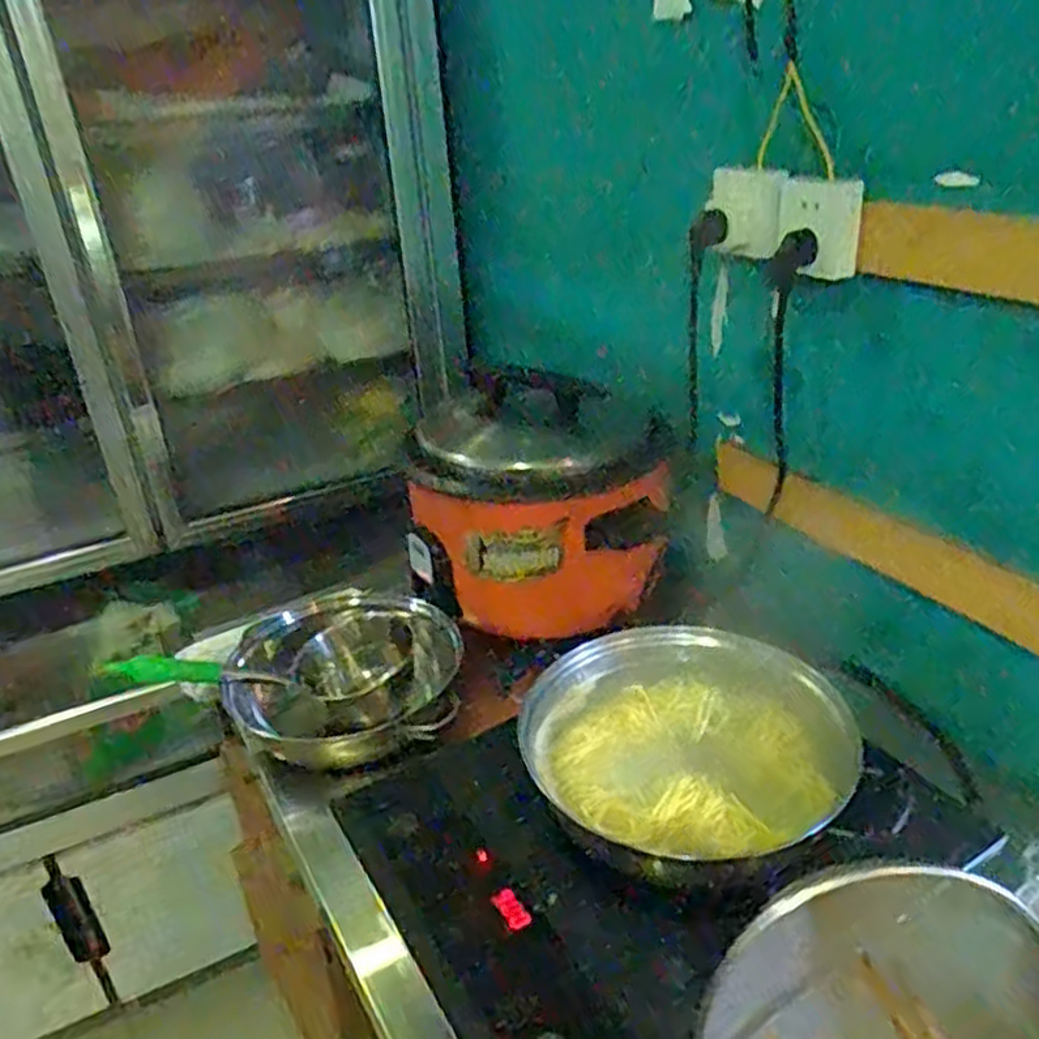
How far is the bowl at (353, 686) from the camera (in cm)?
94.7
